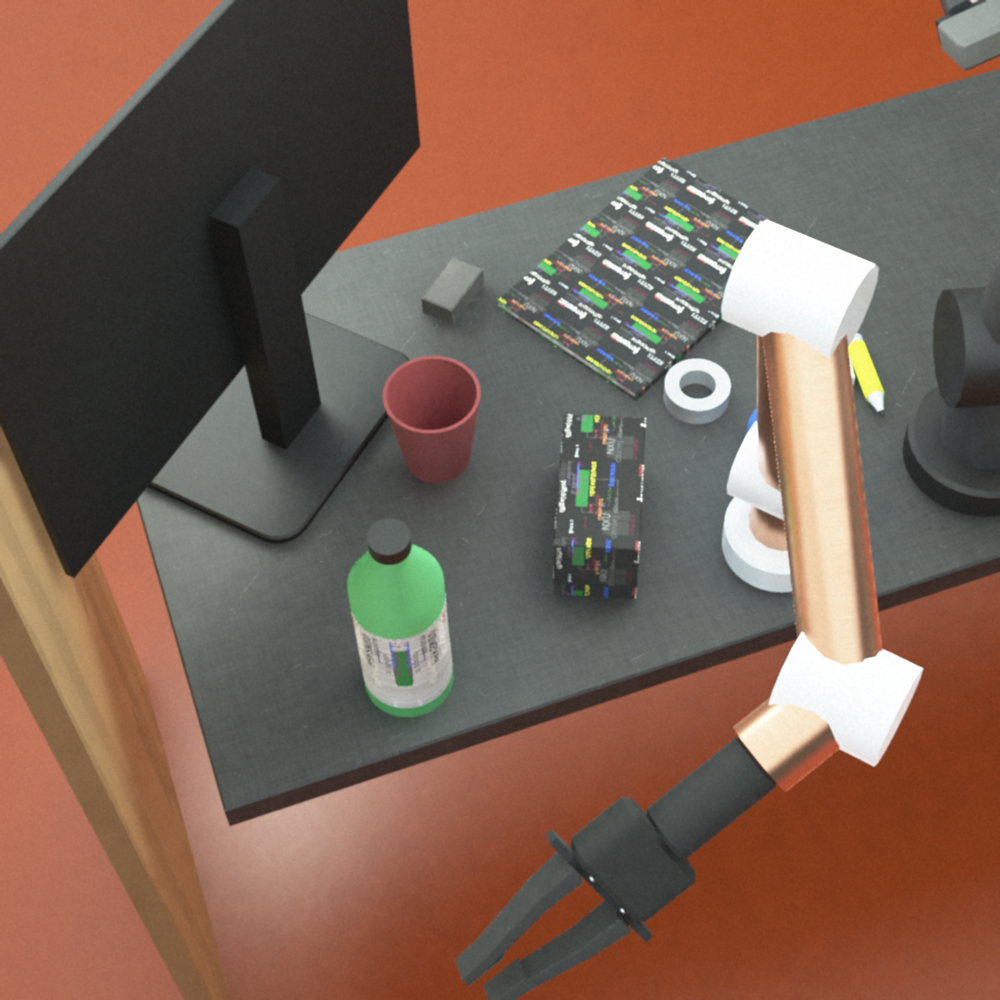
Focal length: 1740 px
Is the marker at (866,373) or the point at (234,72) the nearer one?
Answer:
The point at (234,72)
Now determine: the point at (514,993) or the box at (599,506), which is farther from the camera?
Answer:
The box at (599,506)
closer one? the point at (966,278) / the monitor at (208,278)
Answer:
The monitor at (208,278)
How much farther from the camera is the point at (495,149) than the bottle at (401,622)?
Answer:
4.4 ft
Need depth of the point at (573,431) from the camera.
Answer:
4.6 ft
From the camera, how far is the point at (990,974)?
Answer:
6.0 ft
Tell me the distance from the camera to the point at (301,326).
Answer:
4.6 ft
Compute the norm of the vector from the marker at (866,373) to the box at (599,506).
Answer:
1.0 ft
